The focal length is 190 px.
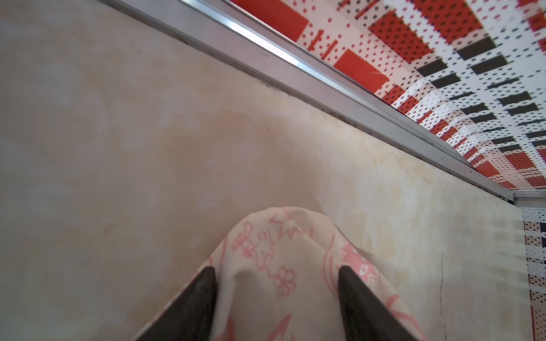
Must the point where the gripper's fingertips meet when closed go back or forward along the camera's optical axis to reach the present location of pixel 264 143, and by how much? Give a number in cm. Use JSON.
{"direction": "forward", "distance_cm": 3.7}

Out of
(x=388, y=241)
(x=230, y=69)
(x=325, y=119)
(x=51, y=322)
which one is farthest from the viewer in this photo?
(x=388, y=241)

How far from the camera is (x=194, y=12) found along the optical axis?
12.7 centimetres

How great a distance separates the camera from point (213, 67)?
0.398 ft

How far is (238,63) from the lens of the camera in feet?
0.436

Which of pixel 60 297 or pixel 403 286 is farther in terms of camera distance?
pixel 403 286

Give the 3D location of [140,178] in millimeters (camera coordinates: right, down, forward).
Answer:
(-68, 5, 97)

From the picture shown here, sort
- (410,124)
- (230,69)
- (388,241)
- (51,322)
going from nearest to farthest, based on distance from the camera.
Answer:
(51,322) < (230,69) < (388,241) < (410,124)

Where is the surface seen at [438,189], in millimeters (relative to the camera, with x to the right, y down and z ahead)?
(212, 25, 249)

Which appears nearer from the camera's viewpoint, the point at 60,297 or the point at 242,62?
the point at 60,297

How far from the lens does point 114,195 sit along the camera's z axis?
0.091 meters

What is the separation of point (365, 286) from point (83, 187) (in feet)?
0.426

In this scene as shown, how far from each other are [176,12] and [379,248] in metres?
0.235

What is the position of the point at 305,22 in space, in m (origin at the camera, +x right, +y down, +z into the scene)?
(0.026, -0.120, 0.168)

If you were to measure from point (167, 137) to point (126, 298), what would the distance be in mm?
75

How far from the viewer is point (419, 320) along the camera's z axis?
0.656ft

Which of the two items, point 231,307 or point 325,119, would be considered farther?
point 325,119

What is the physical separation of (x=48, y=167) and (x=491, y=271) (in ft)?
1.726

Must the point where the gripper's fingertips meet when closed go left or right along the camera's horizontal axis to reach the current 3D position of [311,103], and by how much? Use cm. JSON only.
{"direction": "right", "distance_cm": 3.0}

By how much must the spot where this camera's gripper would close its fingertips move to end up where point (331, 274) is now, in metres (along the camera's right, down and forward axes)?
(0.025, -0.005, -0.008)

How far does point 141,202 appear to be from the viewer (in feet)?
0.314

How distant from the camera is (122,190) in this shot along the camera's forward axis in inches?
3.65

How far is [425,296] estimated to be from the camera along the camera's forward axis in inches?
8.25

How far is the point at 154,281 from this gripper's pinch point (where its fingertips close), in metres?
0.060

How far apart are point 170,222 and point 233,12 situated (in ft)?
0.497

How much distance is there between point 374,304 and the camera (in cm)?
6.9
